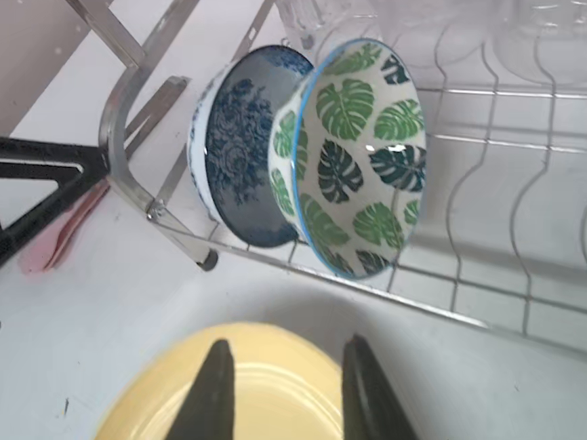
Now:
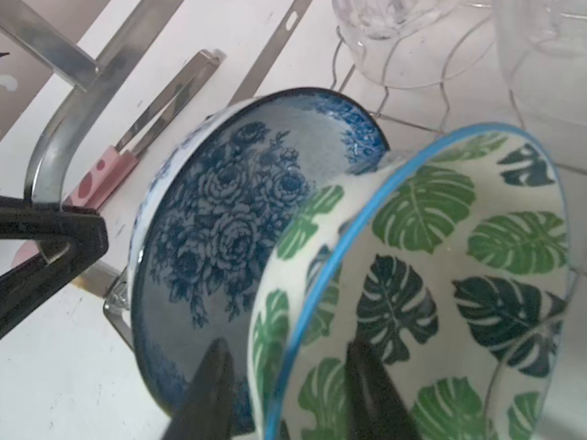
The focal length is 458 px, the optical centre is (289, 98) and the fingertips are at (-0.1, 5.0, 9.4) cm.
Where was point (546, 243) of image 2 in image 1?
[412, 118]
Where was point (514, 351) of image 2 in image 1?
[403, 182]
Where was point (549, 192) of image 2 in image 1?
[408, 86]
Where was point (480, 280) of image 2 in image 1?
[382, 150]
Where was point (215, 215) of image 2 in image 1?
[223, 141]
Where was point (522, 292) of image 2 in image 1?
[404, 150]
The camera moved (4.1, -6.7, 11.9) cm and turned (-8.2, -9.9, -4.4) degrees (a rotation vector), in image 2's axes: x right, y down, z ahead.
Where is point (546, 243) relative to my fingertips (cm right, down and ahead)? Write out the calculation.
Match in image 1: (412, 118)
Lens distortion: small
Corrected for the turn = (412, 118) rotated by (8.2, 9.9, 4.4) degrees = (503, 65)
Parallax in y = 65 - 243 = -178 px
Pixels from centre = 65 - 98 = -33 px
Depth = (focal length * move down - pixels from centre * move ahead) / parallax = (458 * (-6.7) - (-33) * 11.9) / (-178) = (-3068.6 - (-392.7)) / (-178) = -2675.9 / (-178) = 15.0 cm
Right of the camera ~ 8.4 cm
Down from the camera ~ 4.5 cm
Offset = (right, down, depth) - fingertips = (8.4, 4.5, 15.0) - (-0.1, 5.0, 9.4) = (8.5, -0.5, 5.6) cm
Would closing now pinch that exact spot? no
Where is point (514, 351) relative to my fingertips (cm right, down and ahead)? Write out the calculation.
Match in image 1: (403, 182)
Lens distortion: small
Corrected for the turn = (403, 182) rotated by (8.2, 9.9, 4.4) degrees = (484, 130)
Parallax in y = 130 - 351 = -221 px
Pixels from centre = 130 - 98 = 32 px
Depth = (focal length * move down - pixels from centre * move ahead) / parallax = (458 * (-6.7) - 32 * 11.9) / (-221) = (-3068.6 - 380.8) / (-221) = -3449.4 / (-221) = 15.6 cm
Right of the camera ~ 7.7 cm
Down from the camera ~ 8.1 cm
Offset = (right, down, depth) - fingertips = (7.7, 8.1, 15.6) - (-0.1, 5.0, 9.4) = (7.8, 3.1, 6.2) cm
Would closing now pinch that exact spot? no
